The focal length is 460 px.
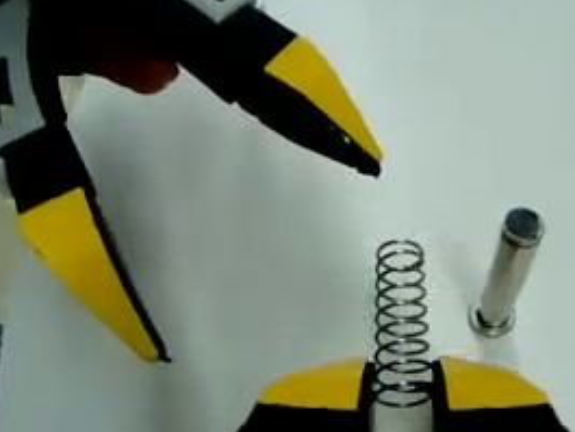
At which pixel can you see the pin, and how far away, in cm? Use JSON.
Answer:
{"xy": [506, 272], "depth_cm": 11.7}

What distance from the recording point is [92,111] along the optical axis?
28.0 centimetres

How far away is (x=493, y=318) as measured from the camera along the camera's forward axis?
14.1 cm

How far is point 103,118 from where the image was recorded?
27.3cm

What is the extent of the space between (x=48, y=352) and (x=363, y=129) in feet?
0.530

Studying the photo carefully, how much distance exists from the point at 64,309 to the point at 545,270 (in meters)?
0.204

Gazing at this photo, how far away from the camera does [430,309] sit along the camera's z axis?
0.158m

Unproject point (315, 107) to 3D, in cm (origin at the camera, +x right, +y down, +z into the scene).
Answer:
(0.8, -3.2, 13.2)

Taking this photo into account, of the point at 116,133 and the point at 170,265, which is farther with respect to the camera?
the point at 116,133

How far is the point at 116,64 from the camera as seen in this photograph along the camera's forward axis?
17.9cm

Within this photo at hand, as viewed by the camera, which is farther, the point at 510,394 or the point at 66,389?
the point at 66,389

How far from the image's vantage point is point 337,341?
0.158 m

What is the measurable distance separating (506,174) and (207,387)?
0.155 metres

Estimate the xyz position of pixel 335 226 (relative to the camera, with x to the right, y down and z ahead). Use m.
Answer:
(0.020, 0.005, 0.190)

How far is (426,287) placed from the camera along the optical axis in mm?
164

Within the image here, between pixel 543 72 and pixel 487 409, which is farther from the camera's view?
pixel 543 72

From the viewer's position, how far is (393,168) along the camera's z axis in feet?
0.669

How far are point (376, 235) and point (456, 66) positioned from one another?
0.426 feet

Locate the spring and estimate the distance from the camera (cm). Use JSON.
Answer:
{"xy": [398, 313], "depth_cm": 16.0}
